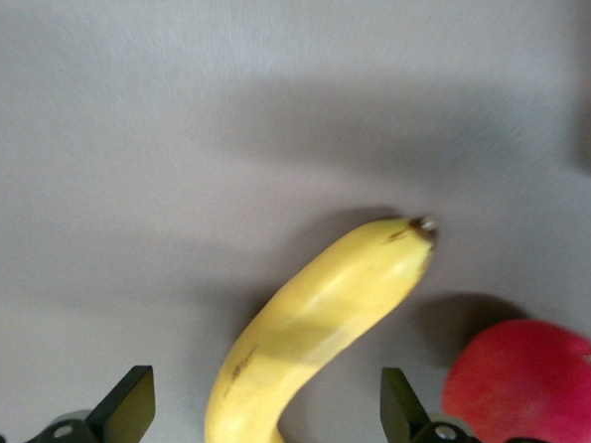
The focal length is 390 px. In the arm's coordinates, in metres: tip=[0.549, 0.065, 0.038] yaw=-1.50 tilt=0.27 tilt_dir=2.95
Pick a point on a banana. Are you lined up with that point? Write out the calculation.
Banana: at (314, 333)
Spot straight below the gripper: (269, 373)
Offset right in the picture ≈ 0.020 m
Offset up in the picture ≈ 0.022 m
Picture right, in the arm's axes = (cos(yaw), sin(yaw)) = (cos(-1.50), sin(-1.50)) = (0.071, -0.997)
Picture up, in the arm's axes = (-sin(yaw), cos(yaw)) = (0.997, 0.071)
Move = offset right * picture right + offset up * picture up = 0.020 * (0.071, -0.997) + 0.022 * (0.997, 0.071) = (0.023, -0.018) m
Goal = tip + move = (0.549, 0.065) + (0.023, -0.018) = (0.572, 0.047) m
Distance to move = sqrt(0.023^2 + (-0.018)^2) = 0.029 m
Lined up (within 0.02 m)? 0.029 >= 0.02, so no
